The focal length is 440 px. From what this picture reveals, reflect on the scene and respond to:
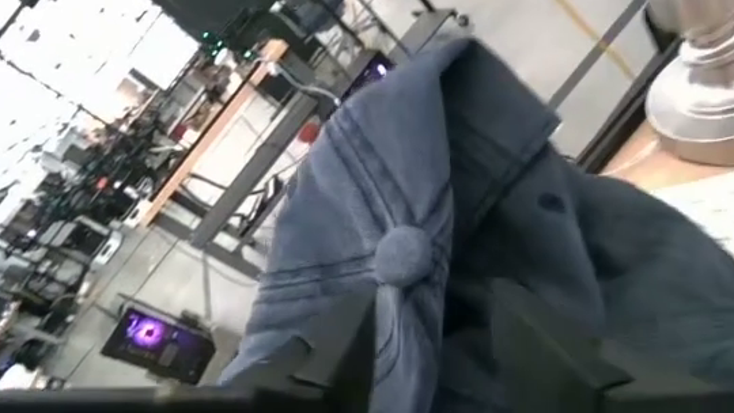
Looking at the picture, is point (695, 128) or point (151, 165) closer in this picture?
point (695, 128)

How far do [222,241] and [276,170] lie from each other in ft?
1.782

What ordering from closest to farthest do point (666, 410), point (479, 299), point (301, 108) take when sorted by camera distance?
point (666, 410) < point (479, 299) < point (301, 108)

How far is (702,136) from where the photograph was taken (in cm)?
34.1

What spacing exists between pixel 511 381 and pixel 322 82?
2535 mm

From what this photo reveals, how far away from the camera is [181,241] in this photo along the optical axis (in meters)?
2.597

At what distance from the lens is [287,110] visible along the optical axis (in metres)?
2.556

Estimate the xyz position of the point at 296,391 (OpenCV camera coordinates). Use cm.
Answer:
(-0.9, 2.4, 5.6)

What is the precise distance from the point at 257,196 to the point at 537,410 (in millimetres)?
2862

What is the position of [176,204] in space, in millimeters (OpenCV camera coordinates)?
(-1161, -10, 2738)

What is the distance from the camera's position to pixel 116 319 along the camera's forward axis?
2203 millimetres

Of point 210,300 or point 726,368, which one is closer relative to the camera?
point 726,368

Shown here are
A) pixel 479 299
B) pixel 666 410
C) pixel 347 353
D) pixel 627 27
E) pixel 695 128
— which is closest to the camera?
pixel 666 410

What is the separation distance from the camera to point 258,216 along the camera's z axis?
277.1 centimetres

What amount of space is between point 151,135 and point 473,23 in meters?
2.057

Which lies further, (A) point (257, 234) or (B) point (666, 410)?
(A) point (257, 234)

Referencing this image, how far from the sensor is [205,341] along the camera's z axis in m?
2.425

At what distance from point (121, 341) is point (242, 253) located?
2.730ft

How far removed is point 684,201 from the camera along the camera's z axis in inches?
13.59

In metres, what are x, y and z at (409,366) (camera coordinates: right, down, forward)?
(0.011, 0.042, 0.113)

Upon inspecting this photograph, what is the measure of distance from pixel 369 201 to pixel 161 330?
248.5 centimetres

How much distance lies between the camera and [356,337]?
3.00 inches

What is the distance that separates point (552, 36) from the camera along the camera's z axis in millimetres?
2021
